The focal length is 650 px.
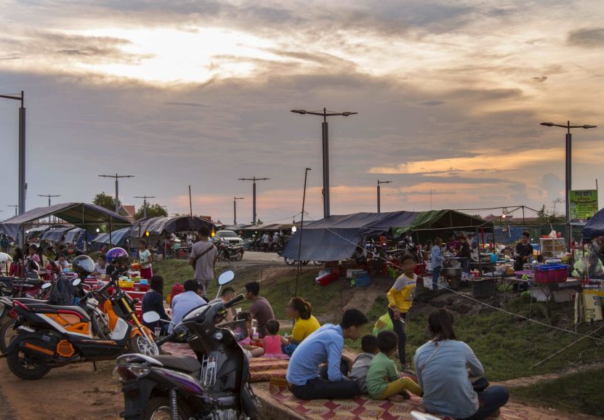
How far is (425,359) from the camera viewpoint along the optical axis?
5.96 m

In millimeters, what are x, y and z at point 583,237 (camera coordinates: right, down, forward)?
(5804, 578, 13303)

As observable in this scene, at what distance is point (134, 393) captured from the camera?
488 cm

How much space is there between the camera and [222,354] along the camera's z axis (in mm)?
5743

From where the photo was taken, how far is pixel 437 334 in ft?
19.6

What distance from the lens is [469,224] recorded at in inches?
914

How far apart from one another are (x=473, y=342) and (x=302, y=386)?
776 centimetres

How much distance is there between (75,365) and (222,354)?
5.45 meters

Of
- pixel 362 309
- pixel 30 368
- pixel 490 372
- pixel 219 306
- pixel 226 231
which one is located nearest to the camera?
pixel 219 306

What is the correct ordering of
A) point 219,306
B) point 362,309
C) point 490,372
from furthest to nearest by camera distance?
point 362,309
point 490,372
point 219,306

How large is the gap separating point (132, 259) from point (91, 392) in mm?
25041

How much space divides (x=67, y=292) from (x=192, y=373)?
19.9 feet

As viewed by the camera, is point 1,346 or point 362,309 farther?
point 362,309

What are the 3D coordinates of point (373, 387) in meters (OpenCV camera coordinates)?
(0.71, 1.78, 6.46)

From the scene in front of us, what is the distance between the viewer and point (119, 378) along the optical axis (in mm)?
5069

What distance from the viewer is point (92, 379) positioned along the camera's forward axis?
30.1 ft

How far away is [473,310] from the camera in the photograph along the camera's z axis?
16.1m

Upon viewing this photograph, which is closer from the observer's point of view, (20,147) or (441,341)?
(441,341)

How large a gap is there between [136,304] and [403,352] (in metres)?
5.23

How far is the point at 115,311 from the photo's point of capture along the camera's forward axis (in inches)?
368

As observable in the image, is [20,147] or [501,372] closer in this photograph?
[501,372]

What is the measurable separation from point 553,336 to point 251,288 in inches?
249

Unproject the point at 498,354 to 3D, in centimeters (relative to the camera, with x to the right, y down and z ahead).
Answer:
(370, 272, 1215)
